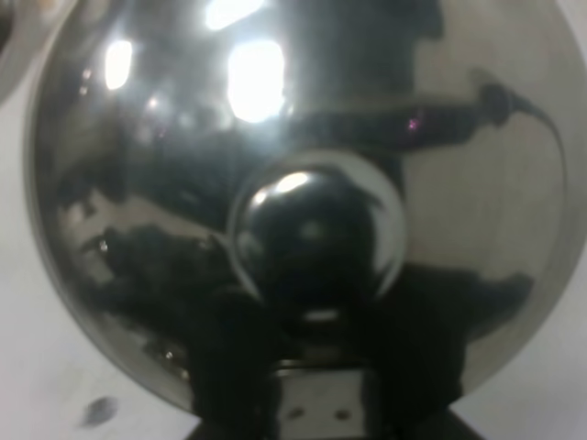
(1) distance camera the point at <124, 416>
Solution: around 8.4 inches
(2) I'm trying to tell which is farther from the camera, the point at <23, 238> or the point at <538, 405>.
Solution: the point at <538, 405>
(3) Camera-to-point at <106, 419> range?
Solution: around 8.3 inches
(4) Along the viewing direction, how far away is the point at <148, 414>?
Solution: around 8.5 inches
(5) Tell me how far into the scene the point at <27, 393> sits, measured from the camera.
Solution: around 8.0 inches
